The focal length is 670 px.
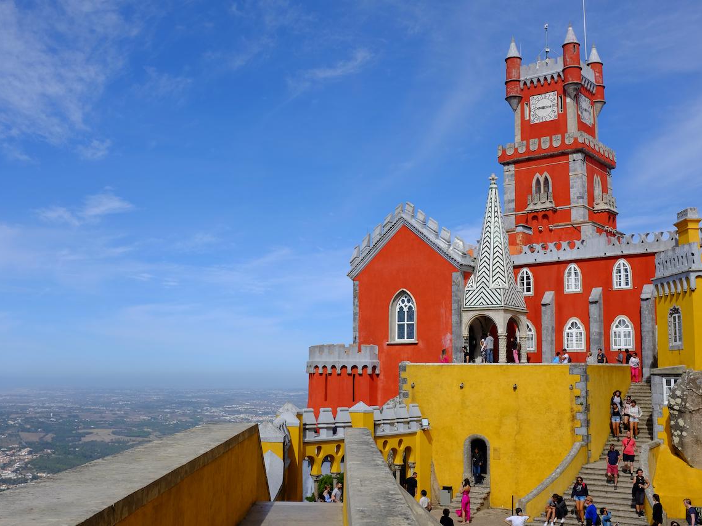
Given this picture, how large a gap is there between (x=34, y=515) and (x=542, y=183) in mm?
40886

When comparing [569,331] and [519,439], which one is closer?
[519,439]

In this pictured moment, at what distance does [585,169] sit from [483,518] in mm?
26258

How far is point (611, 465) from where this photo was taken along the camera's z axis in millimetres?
20606

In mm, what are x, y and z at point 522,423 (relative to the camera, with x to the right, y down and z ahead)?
(5709, 5333, 22468)

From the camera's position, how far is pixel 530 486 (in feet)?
72.6

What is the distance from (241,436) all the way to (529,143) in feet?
124

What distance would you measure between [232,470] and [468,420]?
16508mm

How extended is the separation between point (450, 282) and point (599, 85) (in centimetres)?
2539

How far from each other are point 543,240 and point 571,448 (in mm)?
21108

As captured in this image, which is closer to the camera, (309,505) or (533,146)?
(309,505)

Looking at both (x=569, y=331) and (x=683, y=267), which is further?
(x=569, y=331)

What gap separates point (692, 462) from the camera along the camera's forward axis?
844 inches

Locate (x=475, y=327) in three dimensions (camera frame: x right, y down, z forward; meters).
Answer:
(5.17, 2.68, 28.09)

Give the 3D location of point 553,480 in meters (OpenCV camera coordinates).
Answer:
(6.02, 6.45, 20.10)

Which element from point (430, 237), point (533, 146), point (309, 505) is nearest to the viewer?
point (309, 505)

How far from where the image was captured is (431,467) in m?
23.1

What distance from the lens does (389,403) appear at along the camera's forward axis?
79.0ft

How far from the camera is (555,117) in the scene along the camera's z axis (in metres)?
42.4

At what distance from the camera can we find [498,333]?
24918mm

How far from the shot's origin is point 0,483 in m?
32.6

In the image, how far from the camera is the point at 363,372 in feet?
92.2

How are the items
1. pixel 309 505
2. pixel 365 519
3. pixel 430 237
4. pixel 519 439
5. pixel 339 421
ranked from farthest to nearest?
pixel 430 237 → pixel 519 439 → pixel 339 421 → pixel 309 505 → pixel 365 519
